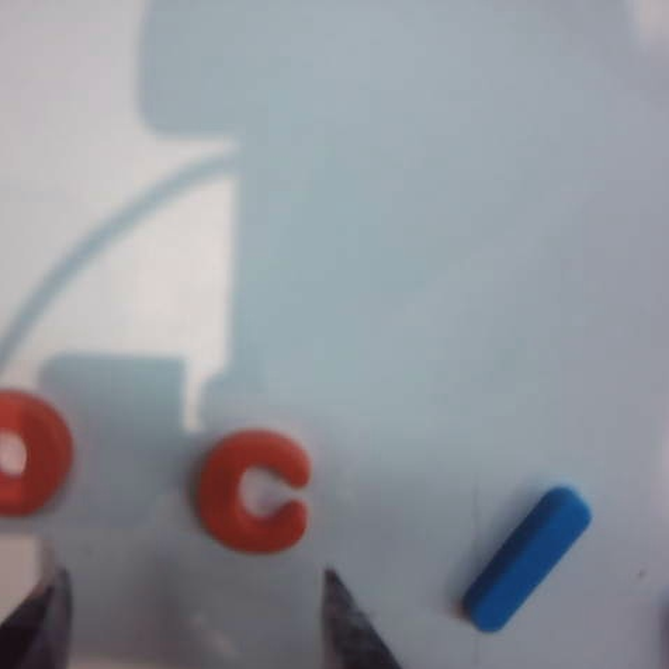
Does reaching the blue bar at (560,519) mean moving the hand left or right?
My answer: right.

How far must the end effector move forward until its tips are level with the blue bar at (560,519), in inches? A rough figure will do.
About 1 in, forward only.

